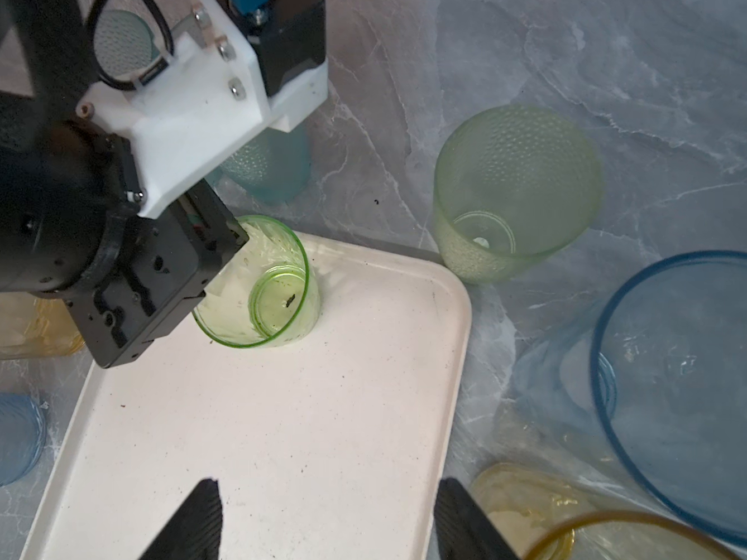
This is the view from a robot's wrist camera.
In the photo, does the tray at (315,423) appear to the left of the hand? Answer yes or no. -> yes
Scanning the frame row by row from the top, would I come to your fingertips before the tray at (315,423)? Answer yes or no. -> no
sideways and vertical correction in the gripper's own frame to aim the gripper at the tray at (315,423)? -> 1.1 cm to the left and 11.6 cm down
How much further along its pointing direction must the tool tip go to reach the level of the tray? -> 13.5 cm
